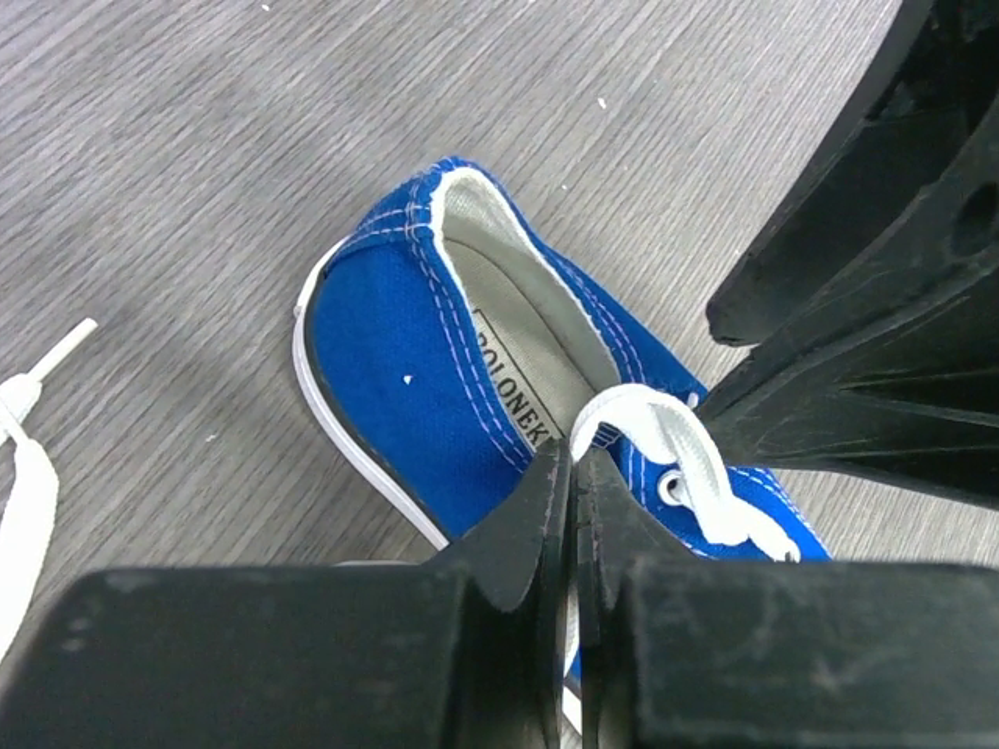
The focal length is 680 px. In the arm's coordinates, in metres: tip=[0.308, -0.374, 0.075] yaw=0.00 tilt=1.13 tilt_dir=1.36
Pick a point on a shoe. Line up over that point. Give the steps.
Shoe: at (469, 350)
Going straight down, the gripper lands at: (490, 475)
Error right in the image: about -0.025 m
Error up in the image: about 0.020 m
Image right, in the arm's axes = (cos(yaw), sin(yaw)) = (cos(0.00), sin(0.00)) = (1.000, 0.000)
Image up, in the arm's axes = (-sin(yaw), cos(yaw)) = (0.000, 1.000)
Move = error right * image right + error up * image up = -0.025 * (1.000, 0.000) + 0.020 * (0.000, 1.000) = (-0.025, 0.020) m
Goal = tip + move = (0.308, -0.374) + (-0.025, 0.020) = (0.283, -0.354) m
Distance to move = sqrt((-0.025)^2 + 0.020^2) = 0.032 m
Lined up before the move (within 0.02 m)? 0.032 >= 0.02, so no
